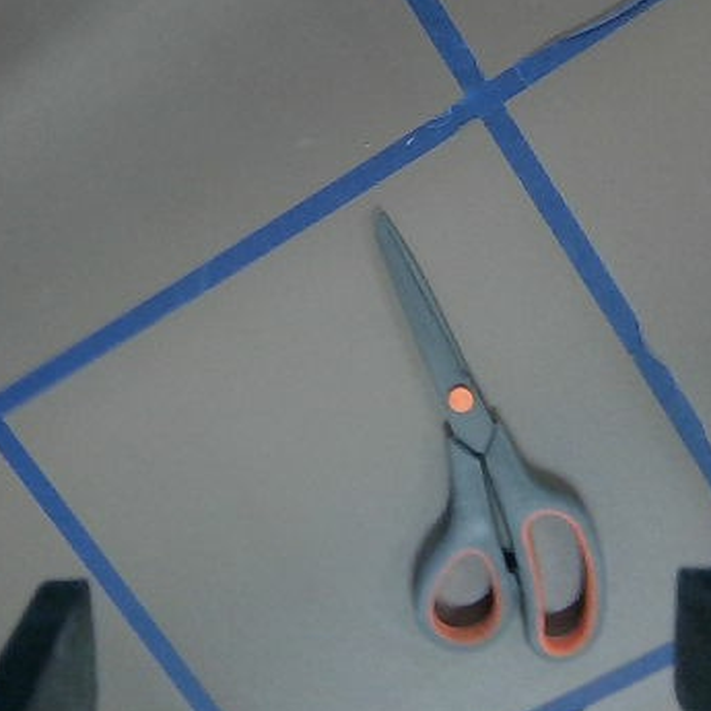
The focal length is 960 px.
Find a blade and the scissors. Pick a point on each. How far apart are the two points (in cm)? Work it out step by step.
Blade: pixel (437, 345), depth ≈ 37.4 cm
Scissors: pixel (512, 540), depth ≈ 38.1 cm
Offset across the image ≈ 8.4 cm
Depth offset = 38.1 - 37.4 = 0.7 cm
Total distance = √(offset across the image² + depth offset²) = √(8.4² + 0.7²) = 8.4 cm
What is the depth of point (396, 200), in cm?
36.5
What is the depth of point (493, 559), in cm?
38.3
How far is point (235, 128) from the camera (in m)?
0.364
